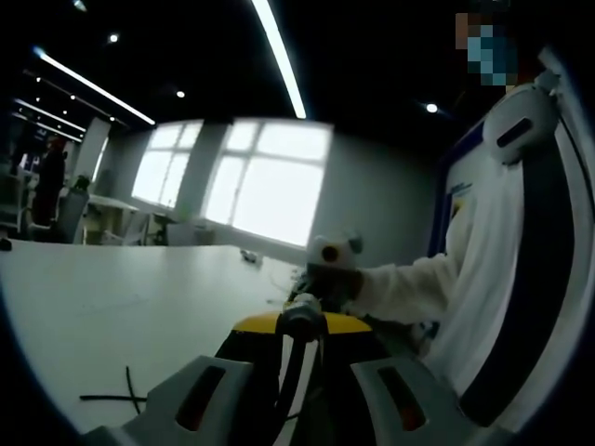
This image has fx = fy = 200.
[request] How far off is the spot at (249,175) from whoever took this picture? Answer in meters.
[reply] 2.67 m.
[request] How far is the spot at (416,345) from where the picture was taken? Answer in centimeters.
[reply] 137 cm.
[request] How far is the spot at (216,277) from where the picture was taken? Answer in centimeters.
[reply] 100 cm.
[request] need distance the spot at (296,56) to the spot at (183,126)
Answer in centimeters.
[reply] 254 cm.
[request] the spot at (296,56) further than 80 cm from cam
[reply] Yes.
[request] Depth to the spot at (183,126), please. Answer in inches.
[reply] 115 in.
